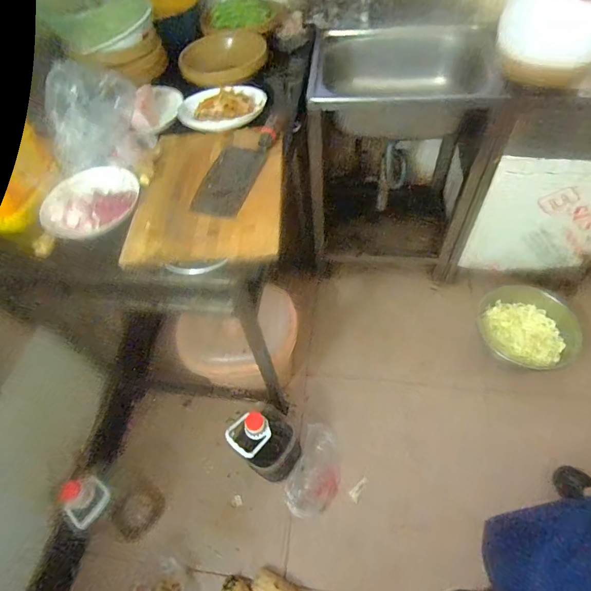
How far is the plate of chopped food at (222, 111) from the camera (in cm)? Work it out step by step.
Edges: (177, 114), (266, 103)
Real size: about 20.5 cm
Apparent size = sqrt((266 - 177)^2 + (114 - 103)^2) = 90 px
Focal length: about 390 px
Distance = focal length * real size / apparent size = 390 * 20.5 / 90 = 88.8 cm
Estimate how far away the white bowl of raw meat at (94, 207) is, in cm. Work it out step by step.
Edges: (40, 225), (138, 180)
Real size: about 21.0 cm
Apparent size = sqrt((138 - 40)^2 + (225 - 180)^2) = 108 px
Distance = focal length * real size / apparent size = 390 * 21.0 / 108 = 75.8 cm
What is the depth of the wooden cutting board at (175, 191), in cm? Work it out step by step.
Edges: (132, 217), (281, 215)
Real size: about 29.0 cm
Apparent size = sqrt((281 - 132)^2 + (217 - 215)^2) = 149 px
Distance = focal length * real size / apparent size = 390 * 29.0 / 149 = 75.9 cm
